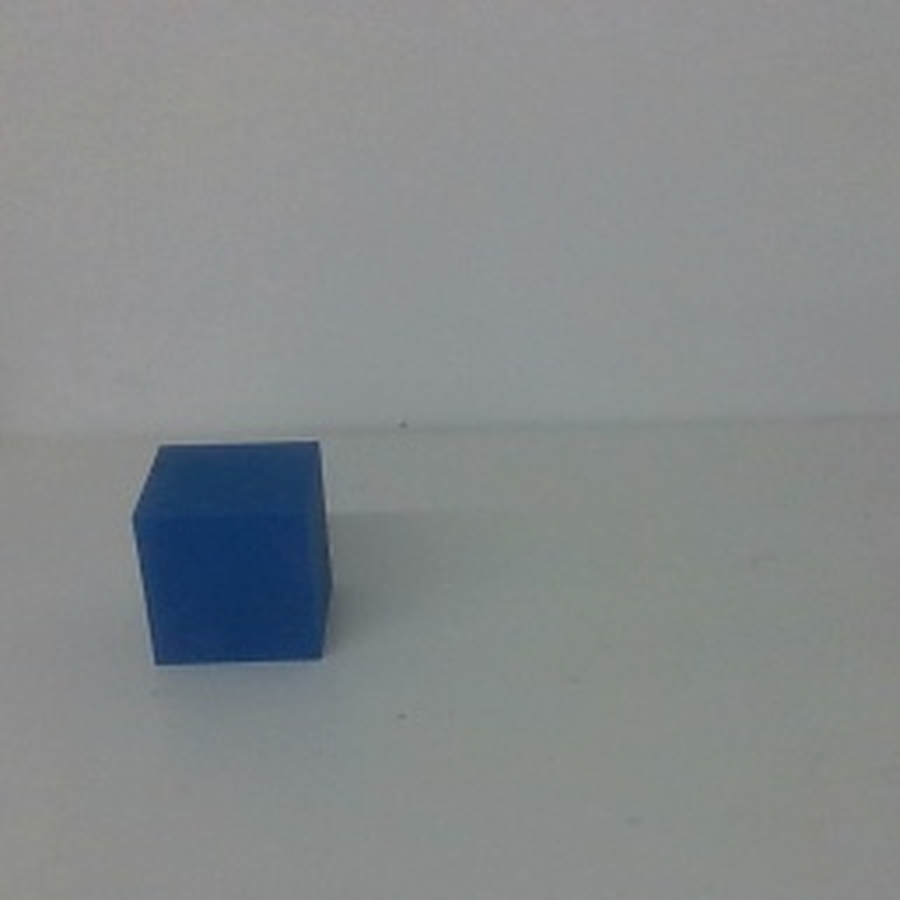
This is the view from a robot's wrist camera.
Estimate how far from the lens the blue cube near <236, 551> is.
roughly 47.1 centimetres

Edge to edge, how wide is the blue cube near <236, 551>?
roughly 5.6 centimetres

